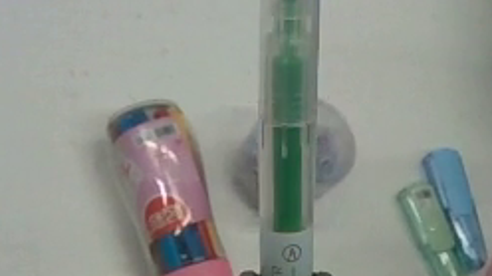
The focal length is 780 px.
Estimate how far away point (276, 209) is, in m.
0.126
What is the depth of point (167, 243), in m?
0.404
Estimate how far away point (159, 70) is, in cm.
47.8
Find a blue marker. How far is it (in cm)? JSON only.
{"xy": [445, 169], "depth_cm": 52.0}
